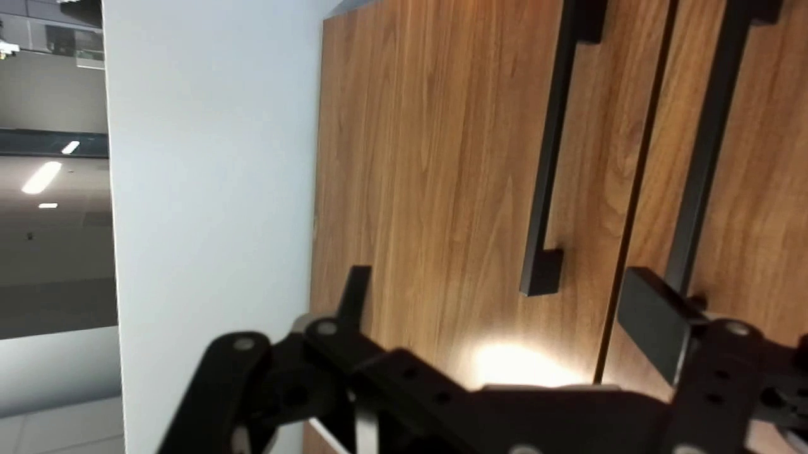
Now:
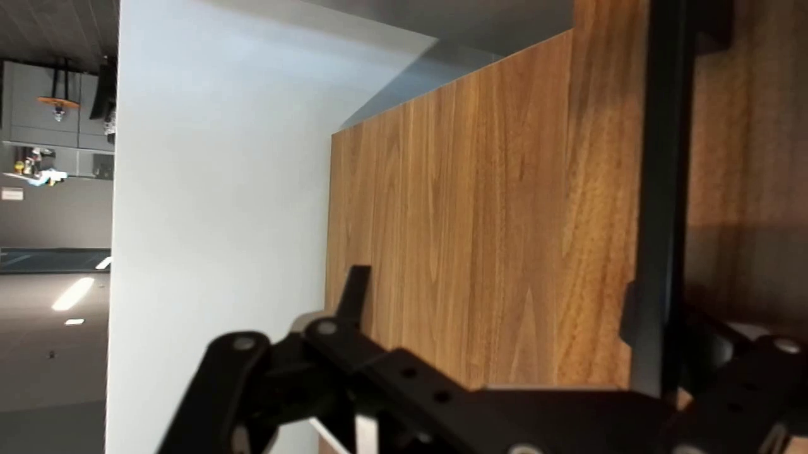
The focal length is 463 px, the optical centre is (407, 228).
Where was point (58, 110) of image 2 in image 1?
out of view
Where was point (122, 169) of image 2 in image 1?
[111, 45]
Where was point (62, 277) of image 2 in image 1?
[26, 160]
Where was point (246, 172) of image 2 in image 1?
[237, 55]
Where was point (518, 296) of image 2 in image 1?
[500, 182]
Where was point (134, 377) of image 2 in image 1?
[139, 249]
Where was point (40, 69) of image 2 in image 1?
out of view
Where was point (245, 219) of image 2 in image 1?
[238, 104]
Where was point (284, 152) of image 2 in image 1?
[275, 36]
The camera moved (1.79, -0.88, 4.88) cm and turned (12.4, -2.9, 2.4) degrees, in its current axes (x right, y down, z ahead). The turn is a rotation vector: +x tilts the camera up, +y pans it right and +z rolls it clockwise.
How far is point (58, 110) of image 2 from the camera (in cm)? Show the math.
Same point in image 1: out of view, so can't triangulate
Depth by eye ≈ 508.2 cm
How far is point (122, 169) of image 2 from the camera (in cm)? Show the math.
Same point in image 1: (111, 45)
Lens distortion: small
Without the rotation = (111, 45) rotated by (-12.4, 2.9, -2.4) degrees = (153, 168)
Disparity in x = 153 - 122 = 31 px
Pixels from centre = 153 - 407 = -254 px
Depth = (focal length * move right - pixels from centre * move ahead) / disparity = (463 * 1.79 - (-254) * 4.88) / 31 = (828.77 - (-1239.52)) / 31 = 2068.29 / 31 = 66.7 cm
